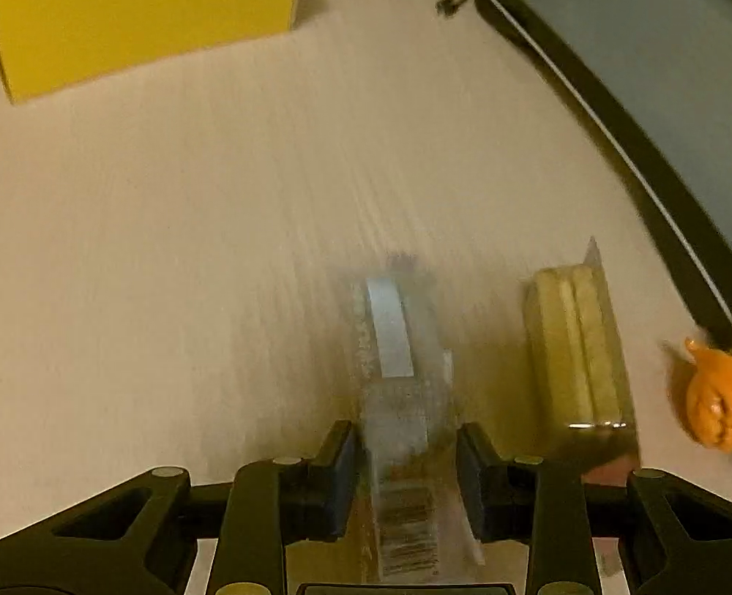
The spot at (335, 186) sits 0.230 m from the camera.
Between the spot at (501, 429) and the spot at (351, 94), the nearer to the camera turns out to be the spot at (501, 429).
Ranking the spot at (349, 166) and the spot at (582, 170) by depth, the farther comes out as the spot at (582, 170).
From where the picture was taken, the spot at (682, 448) is about 0.181 m away.
The spot at (681, 353) has a depth from the camera of 0.211 m.
